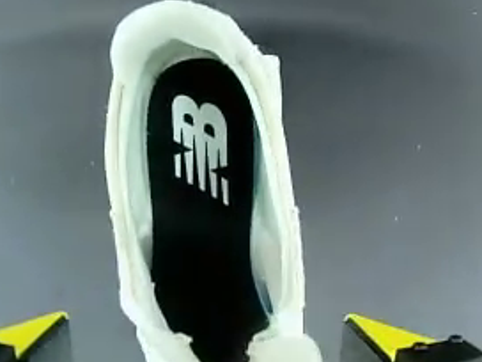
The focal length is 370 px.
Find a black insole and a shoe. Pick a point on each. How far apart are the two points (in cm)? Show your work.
Black insole: pixel (199, 114), depth ~ 19.3 cm
Shoe: pixel (199, 176), depth ~ 20.0 cm
Gap across the image ~ 3.2 cm
Depth gap = 20.0 - 19.3 = 0.7 cm
Distance = sqrt(gap across the image**2 + depth gap**2) = sqrt(3.2**2 + 0.7**2) = 3.3 cm
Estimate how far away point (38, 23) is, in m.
0.235
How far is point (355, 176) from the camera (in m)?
0.233
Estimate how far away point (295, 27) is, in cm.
22.0
